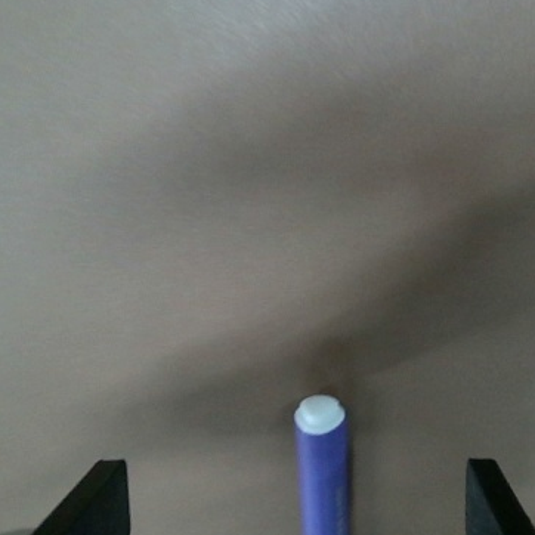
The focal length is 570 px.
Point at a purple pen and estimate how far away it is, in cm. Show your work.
Pixel: (325, 515)
Endpoints: (299, 500), (349, 499)
Apparent span = √((349 − 299)² + (500 − 499)²) = 50 px
Real span ≈ 1.6 cm
Depth = focal length × real span ÷ apparent span = 570 × 1.6 ÷ 50 = 18.2 cm
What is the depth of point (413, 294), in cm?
16.9
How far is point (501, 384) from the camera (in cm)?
17.9
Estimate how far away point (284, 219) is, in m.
0.16
